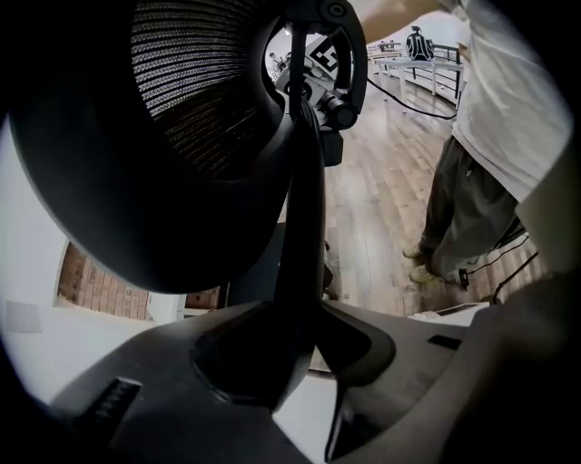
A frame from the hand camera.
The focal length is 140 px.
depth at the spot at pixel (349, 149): 150.5 centimeters
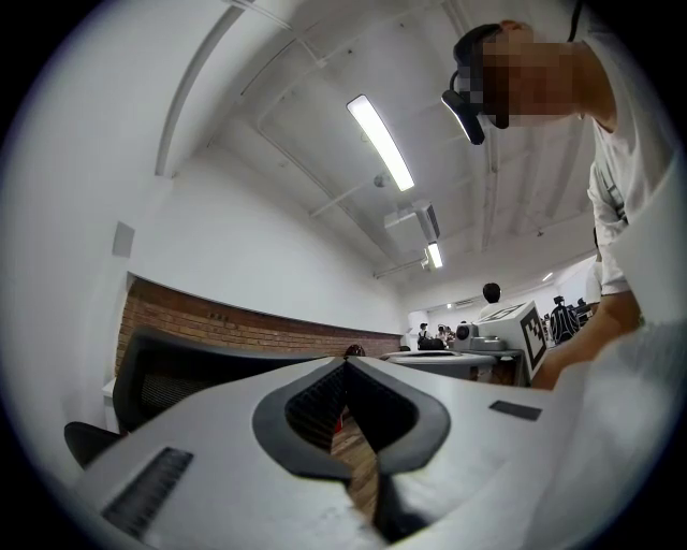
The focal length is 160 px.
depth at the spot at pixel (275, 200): 210.2 centimeters
